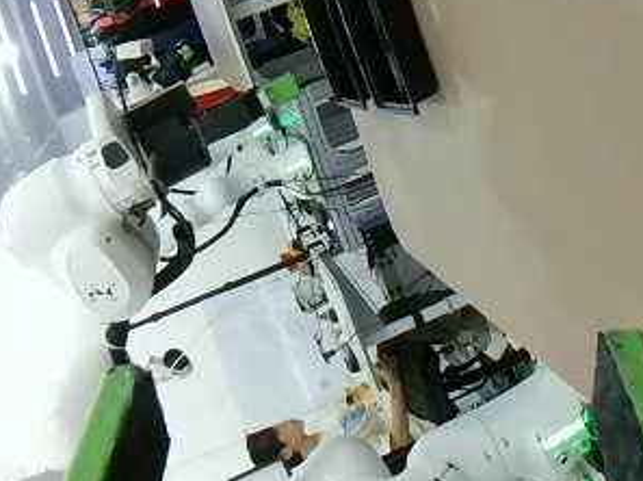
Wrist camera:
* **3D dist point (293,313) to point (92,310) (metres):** 2.06
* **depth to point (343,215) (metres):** 2.63
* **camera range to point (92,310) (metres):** 0.80
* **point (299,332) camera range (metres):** 2.80
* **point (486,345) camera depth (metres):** 3.34
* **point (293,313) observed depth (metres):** 2.85
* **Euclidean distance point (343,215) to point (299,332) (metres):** 0.47
